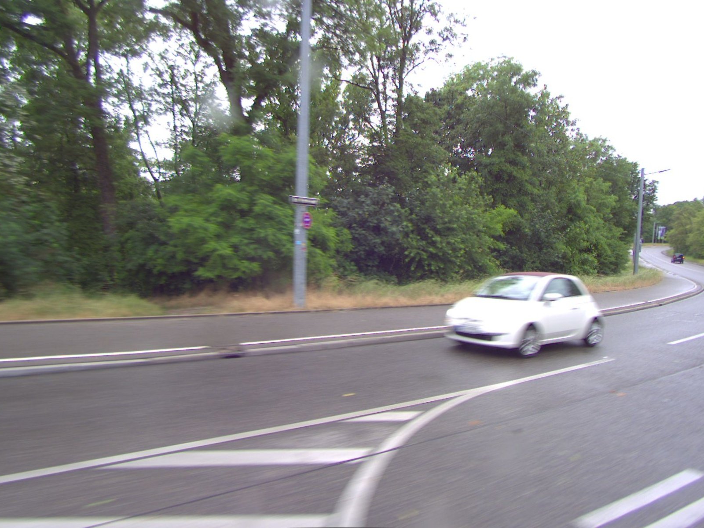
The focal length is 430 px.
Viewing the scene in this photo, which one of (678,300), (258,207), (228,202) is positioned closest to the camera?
(258,207)

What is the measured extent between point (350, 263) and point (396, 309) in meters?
7.22

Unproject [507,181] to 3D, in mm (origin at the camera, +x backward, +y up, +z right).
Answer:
(-28841, 5254, 10285)

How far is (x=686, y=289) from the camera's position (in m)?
26.2

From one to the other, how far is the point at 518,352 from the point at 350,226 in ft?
44.1

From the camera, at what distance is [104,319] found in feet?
28.6

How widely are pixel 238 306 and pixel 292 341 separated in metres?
3.87

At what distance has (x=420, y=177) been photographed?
24.5 metres

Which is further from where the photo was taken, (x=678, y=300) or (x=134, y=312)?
(x=678, y=300)

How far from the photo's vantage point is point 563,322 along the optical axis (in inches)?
332

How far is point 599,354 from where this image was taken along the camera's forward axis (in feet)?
25.3

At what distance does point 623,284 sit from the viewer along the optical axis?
2652 cm

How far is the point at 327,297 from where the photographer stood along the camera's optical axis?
12.4 meters

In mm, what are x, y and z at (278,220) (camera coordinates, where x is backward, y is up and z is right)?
(-14314, 1383, -2435)

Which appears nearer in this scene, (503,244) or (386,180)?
(386,180)

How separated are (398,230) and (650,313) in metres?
10.1

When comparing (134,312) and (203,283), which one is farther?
(203,283)

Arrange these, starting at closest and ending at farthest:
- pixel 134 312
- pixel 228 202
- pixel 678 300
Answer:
pixel 134 312 → pixel 228 202 → pixel 678 300

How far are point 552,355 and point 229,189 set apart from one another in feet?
30.6

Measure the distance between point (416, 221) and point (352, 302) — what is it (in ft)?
30.3

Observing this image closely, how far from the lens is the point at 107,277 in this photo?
654 inches

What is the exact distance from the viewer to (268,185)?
14648 millimetres

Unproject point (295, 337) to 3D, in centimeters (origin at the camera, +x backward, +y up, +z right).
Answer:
(-818, -133, -107)
